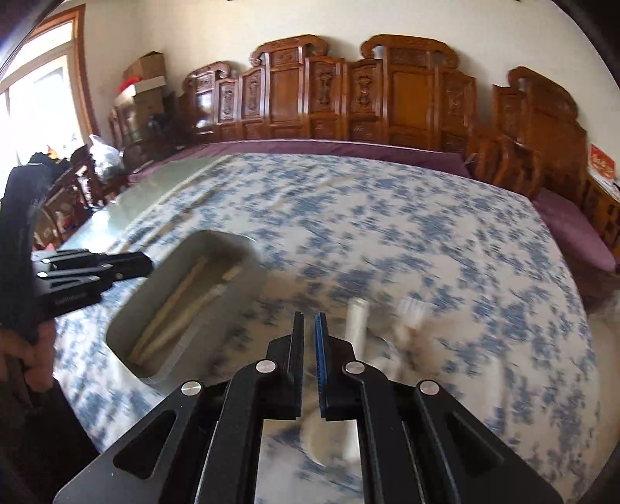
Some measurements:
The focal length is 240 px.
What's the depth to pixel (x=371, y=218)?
15.7 inches

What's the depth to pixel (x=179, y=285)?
12.3 inches

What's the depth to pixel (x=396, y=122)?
40.1 inches

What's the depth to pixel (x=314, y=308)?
10.8 inches

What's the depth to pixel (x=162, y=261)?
10.9 inches

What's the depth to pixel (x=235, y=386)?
2.7 inches

